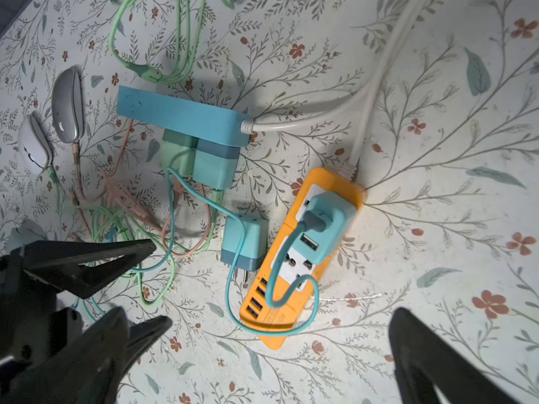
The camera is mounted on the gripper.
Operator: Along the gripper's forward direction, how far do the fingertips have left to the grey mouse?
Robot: I'd say 33.6 cm.
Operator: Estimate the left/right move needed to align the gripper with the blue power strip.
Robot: That's 8.1 cm left.
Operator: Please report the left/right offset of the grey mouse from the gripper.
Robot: Estimate: 29.7 cm left.
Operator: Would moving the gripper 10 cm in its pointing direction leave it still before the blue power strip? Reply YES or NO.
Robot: YES
